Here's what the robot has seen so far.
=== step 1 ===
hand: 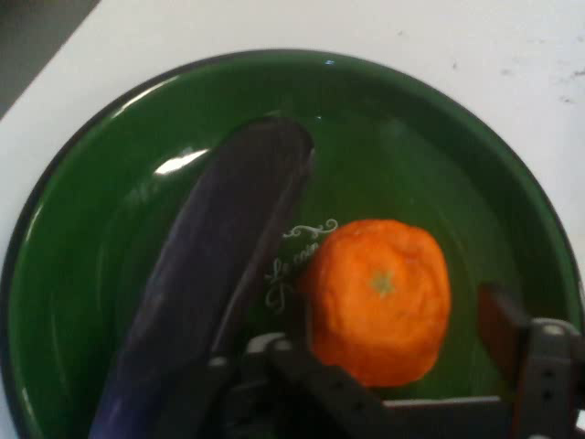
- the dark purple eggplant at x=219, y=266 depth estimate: 7.1 inches
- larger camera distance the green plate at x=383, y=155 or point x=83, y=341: the green plate at x=383, y=155
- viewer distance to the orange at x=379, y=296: 6.9 inches
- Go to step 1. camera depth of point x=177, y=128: 10.0 inches
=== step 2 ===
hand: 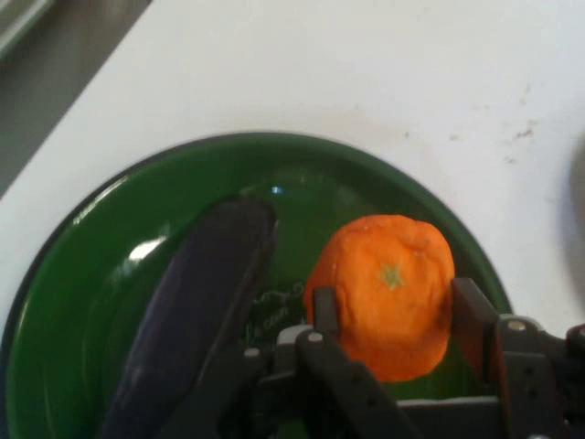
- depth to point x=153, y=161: 10.9 inches
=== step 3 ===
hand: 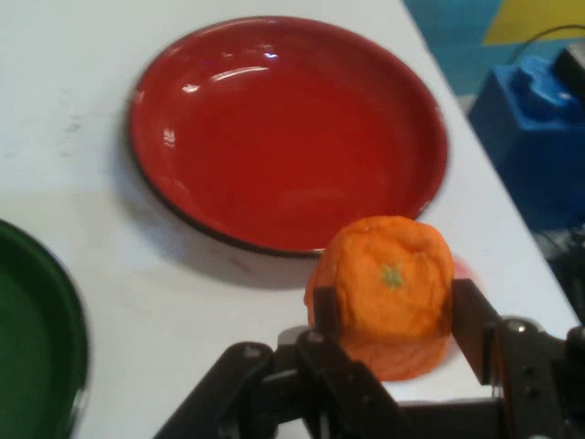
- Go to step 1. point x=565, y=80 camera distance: 12.6 inches
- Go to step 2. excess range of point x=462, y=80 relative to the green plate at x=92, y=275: 4.4 inches
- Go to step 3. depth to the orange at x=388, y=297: 7.0 inches
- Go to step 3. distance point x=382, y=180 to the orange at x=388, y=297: 10.6 inches
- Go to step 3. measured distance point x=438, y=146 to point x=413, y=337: 11.3 inches
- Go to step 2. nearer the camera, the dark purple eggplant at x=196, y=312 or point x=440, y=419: point x=440, y=419
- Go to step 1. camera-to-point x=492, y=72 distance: 12.4 inches
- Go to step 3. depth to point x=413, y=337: 6.9 inches
